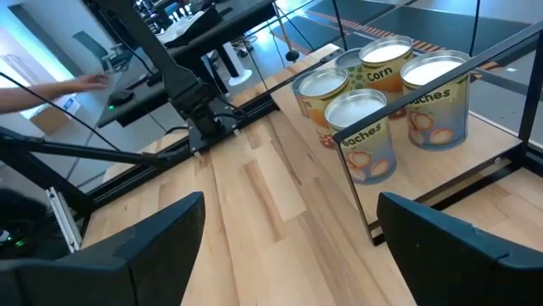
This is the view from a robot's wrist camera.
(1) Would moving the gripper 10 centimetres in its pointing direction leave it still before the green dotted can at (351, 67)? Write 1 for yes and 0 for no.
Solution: 1
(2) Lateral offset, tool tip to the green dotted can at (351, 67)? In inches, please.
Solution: Roughly 4 inches to the right for the green dotted can at (351, 67).
